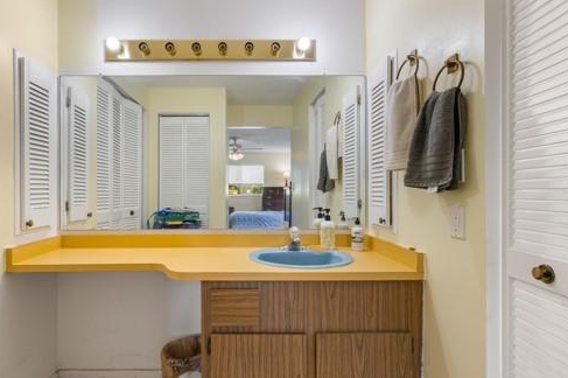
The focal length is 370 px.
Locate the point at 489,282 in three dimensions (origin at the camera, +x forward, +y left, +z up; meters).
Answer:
(1.21, -0.65, -0.30)

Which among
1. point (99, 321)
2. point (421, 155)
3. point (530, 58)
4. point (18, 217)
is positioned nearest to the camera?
point (530, 58)

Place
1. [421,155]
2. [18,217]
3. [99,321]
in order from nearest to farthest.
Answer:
[421,155], [18,217], [99,321]

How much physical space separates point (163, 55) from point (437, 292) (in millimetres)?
1936

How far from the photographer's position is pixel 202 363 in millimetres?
1601

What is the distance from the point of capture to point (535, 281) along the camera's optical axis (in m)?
1.06

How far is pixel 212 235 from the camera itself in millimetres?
2246

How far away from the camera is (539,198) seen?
1058 millimetres

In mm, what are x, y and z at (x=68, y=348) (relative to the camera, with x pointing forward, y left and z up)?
(2179, 1338, -987)

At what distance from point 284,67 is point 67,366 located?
2.28 m

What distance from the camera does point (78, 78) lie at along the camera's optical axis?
7.17ft

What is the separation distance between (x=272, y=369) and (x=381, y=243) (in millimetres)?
868

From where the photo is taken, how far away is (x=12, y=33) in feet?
5.65

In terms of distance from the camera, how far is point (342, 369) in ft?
5.29

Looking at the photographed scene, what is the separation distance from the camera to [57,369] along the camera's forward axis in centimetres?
216

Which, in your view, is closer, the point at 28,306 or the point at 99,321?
the point at 28,306

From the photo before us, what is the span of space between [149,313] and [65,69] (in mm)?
1561

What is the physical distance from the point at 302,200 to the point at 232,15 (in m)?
1.18

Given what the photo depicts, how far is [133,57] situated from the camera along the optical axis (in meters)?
2.21

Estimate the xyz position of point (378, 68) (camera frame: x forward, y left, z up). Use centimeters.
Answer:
(208, -50, 65)

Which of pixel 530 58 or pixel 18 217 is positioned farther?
pixel 18 217

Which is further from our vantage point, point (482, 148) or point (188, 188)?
point (188, 188)

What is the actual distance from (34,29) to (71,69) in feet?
0.97
